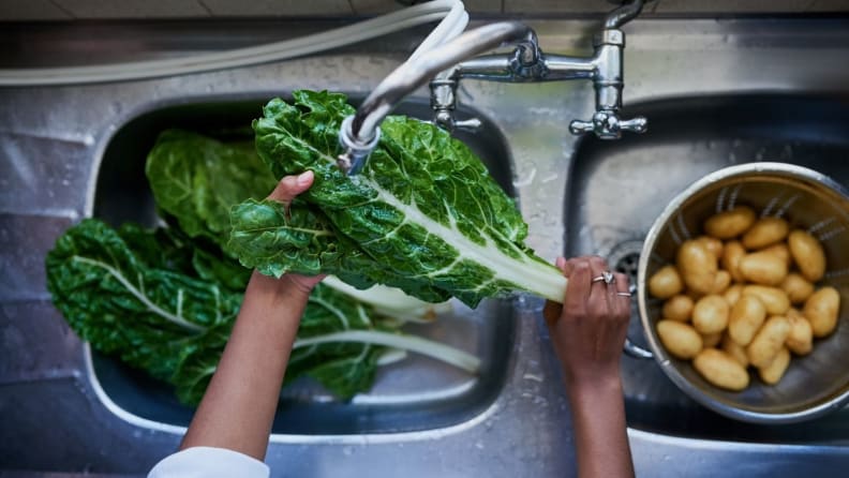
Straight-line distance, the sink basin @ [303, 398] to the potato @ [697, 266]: 441 mm.
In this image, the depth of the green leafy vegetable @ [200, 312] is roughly 796 mm.
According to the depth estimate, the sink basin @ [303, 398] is 860 mm from the camera.
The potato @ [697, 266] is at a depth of 749 mm.
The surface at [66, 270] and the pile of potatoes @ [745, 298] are 668 mm apart.
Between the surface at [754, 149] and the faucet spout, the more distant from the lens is the surface at [754, 149].
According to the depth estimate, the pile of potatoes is 737 mm from the camera.
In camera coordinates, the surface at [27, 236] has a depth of 831 mm.
